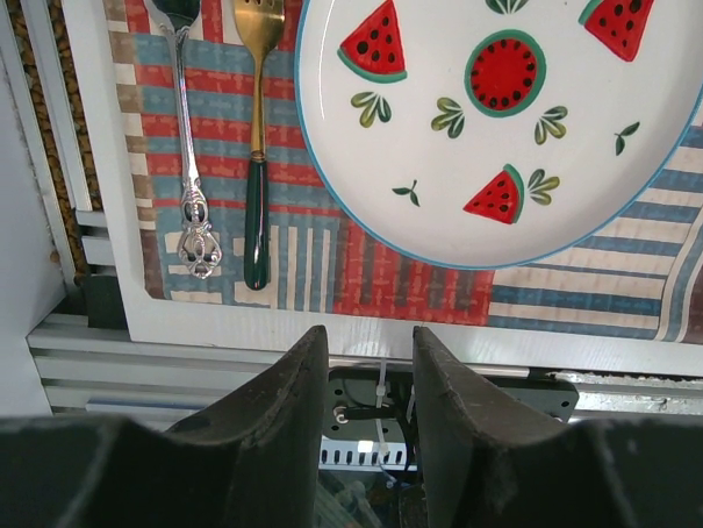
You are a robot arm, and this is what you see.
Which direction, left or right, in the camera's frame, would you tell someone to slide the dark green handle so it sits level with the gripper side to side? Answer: Right.
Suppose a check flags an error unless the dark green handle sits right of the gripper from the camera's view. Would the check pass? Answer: No.
